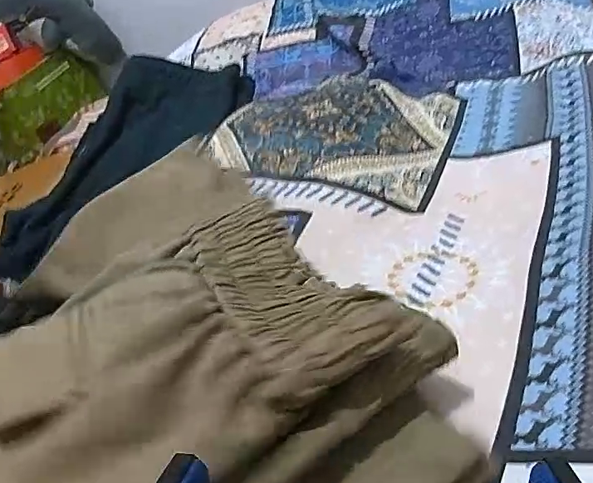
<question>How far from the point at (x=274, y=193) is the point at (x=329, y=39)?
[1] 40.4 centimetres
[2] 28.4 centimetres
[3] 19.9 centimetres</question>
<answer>[1]</answer>
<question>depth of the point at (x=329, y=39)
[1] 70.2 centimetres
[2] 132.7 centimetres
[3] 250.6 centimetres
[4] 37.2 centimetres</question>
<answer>[1]</answer>
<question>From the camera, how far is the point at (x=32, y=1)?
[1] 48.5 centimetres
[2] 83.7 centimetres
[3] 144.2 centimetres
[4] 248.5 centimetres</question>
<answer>[3]</answer>
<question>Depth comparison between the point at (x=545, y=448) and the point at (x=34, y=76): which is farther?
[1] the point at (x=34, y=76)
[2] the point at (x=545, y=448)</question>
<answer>[1]</answer>
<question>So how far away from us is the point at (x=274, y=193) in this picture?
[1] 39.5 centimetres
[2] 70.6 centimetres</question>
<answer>[1]</answer>
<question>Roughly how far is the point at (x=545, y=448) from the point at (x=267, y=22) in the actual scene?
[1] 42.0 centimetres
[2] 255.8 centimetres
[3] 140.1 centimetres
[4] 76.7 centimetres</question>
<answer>[4]</answer>
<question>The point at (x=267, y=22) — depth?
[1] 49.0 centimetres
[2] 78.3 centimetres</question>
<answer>[2]</answer>
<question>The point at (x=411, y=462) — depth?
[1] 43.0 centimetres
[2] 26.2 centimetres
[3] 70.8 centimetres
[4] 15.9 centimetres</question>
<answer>[4]</answer>
